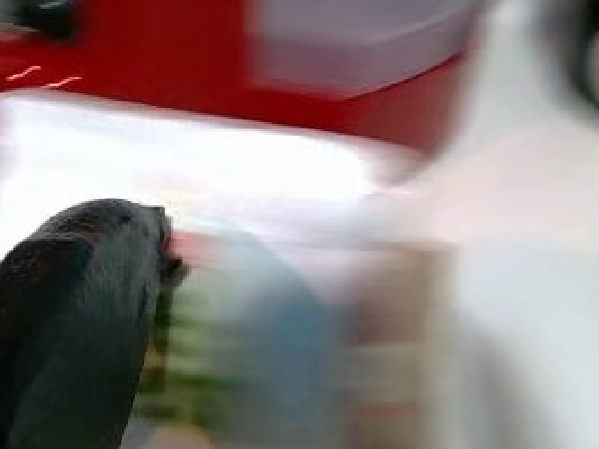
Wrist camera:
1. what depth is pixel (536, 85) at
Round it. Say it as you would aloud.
Thirty-seven centimetres
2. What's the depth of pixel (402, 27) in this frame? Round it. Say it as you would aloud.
Twenty-four centimetres
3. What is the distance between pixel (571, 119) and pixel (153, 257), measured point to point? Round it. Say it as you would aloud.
Thirty centimetres
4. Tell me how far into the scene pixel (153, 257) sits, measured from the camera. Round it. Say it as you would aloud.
Ten centimetres
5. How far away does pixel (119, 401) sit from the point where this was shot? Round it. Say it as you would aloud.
Nine centimetres
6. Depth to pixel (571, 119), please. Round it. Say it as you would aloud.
Thirty-five centimetres
